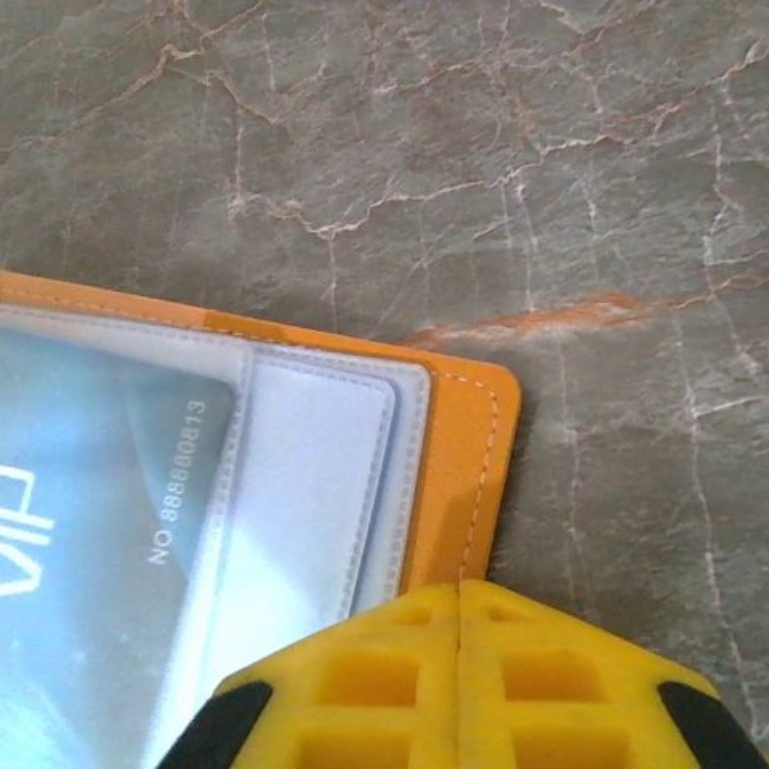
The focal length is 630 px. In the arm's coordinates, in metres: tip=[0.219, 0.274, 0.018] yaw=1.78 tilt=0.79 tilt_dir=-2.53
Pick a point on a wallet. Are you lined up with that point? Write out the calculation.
Wallet: at (188, 484)
Going straight down, the gripper lands at: (477, 611)
Offset right in the image ≈ -0.040 m
Offset up in the image ≈ 0.020 m
Image right, in the arm's axes = (cos(yaw), sin(yaw)) = (cos(1.78), sin(1.78)) = (-0.208, 0.978)
Image up, in the arm's axes = (-sin(yaw), cos(yaw)) = (-0.978, -0.208)
Move = offset right · image right + offset up · image up = -0.040 · (-0.208, 0.978) + 0.020 · (-0.978, -0.208) = (-0.011, -0.043) m
Goal = tip + move = (0.219, 0.274) + (-0.011, -0.043) = (0.208, 0.231) m
Length of the move = √((-0.011)² + (-0.043)²) = 0.044 m
Lined up (within 0.02 m)? 0.044 ≥ 0.02, so no
